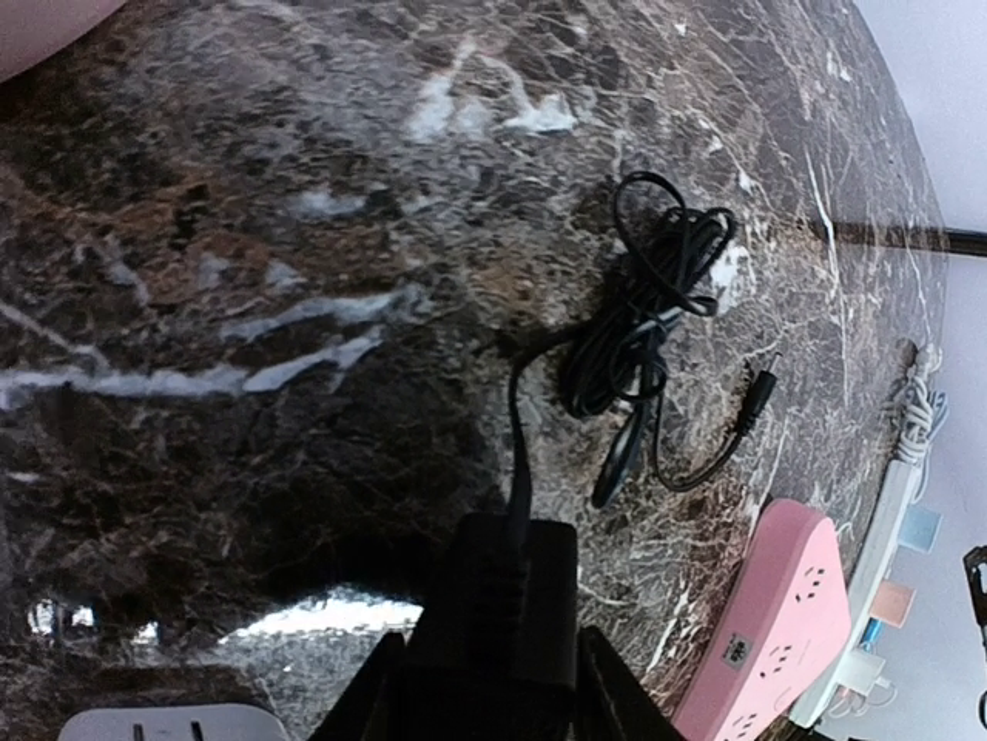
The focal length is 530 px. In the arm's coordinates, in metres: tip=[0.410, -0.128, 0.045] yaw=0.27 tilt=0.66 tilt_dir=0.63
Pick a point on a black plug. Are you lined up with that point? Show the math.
Black plug: at (509, 602)
Spot straight below the gripper: (419, 587)
Gap right in the image ~ -0.002 m
Gap up in the image ~ 0.018 m, after correcting for the viewing angle (in raw pixels, the point is below the landing spot)
Image right, in the arm's axes = (cos(yaw), sin(yaw)) = (cos(0.27), sin(0.27)) = (0.964, 0.267)
Image up, in the arm's axes = (-sin(yaw), cos(yaw)) = (-0.267, 0.964)
Move = gap right * image right + gap up * image up = -0.002 * (0.964, 0.267) + 0.018 * (-0.267, 0.964) = (-0.007, 0.017) m
Target = tip + move = (0.410, -0.128) + (-0.007, 0.017) = (0.403, -0.111) m
Length of the move = sqrt((-0.007)**2 + 0.017**2) = 0.018 m
Lined up (within 0.02 m)? 0.018 < 0.02, so yes
